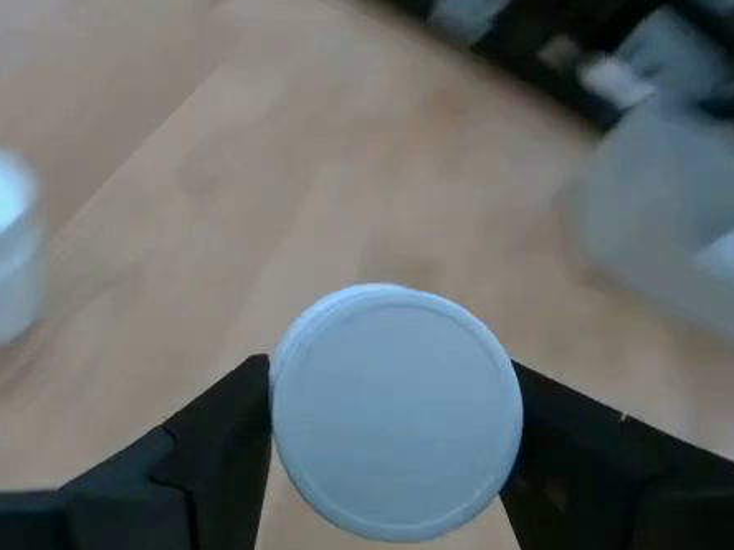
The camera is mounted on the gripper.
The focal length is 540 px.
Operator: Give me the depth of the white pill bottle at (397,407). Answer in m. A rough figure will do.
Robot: 0.08 m
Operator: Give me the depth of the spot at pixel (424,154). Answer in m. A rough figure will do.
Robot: 0.41 m
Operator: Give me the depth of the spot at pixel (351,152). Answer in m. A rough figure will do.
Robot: 0.38 m
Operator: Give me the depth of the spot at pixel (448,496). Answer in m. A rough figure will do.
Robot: 0.08 m
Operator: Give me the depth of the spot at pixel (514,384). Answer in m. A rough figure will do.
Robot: 0.08 m
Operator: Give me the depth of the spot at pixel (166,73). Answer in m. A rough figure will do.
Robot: 0.34 m
